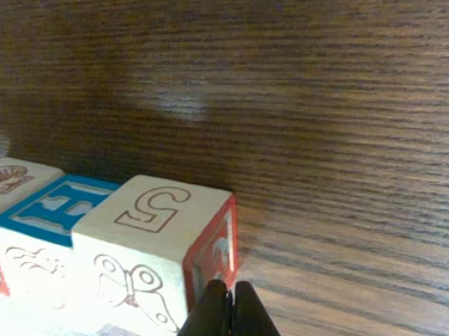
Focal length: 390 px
Q: Compute the distance along the gripper's forward axis from the finger tips to the blue-topped block at (43, 217). In centimetres, please.
A: 1.8cm
Q: wrist cam: the butterfly block at (155, 237) above or below the jaws' center line, how far
In centimetres, please.
A: up by 1.8cm
Q: For the butterfly block at (155, 237), what's the left/right correction for the gripper in centimetres?
A: left by 1.6cm
Q: I'm aiming for the blue-topped block at (43, 217): left or right from here?
(A) right
(B) left
A: (B) left
Q: gripper cam: up or down to line up with the blue-topped block at (43, 217)?
(A) down
(B) up
A: (B) up
